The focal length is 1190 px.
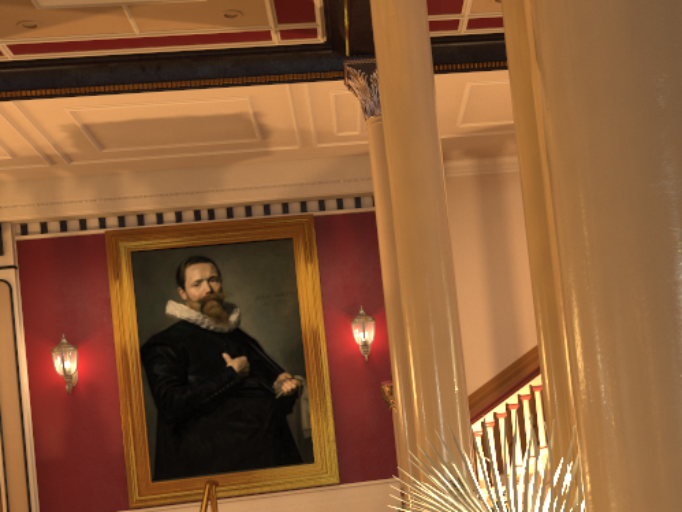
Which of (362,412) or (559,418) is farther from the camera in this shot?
(362,412)

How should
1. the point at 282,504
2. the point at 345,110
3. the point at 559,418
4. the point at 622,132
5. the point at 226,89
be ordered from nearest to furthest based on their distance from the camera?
the point at 622,132
the point at 559,418
the point at 226,89
the point at 345,110
the point at 282,504

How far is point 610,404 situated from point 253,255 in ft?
46.1

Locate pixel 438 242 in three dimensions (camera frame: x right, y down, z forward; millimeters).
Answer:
(595, -81, 7398)

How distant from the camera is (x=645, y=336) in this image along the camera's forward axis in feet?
5.40

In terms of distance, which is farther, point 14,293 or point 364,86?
point 14,293

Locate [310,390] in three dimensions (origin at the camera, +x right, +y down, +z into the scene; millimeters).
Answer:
(-351, 1705, 15284)

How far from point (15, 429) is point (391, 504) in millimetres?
4602

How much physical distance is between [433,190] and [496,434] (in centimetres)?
850

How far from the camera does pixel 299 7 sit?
10532mm

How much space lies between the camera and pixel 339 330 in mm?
15455

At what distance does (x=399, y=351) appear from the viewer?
34.4ft

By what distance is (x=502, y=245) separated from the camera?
15873mm

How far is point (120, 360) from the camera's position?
15399 millimetres

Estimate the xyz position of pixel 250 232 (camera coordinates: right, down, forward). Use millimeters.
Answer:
(-1099, -274, 15662)

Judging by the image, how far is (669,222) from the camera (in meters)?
1.66

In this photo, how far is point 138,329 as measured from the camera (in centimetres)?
1550

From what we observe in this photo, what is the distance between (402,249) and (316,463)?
814 centimetres

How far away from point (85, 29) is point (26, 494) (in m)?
6.59

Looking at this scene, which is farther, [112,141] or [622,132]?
[112,141]

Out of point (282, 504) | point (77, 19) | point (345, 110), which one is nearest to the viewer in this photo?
point (77, 19)

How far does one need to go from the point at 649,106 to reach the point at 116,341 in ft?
46.5

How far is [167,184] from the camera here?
15.4 metres
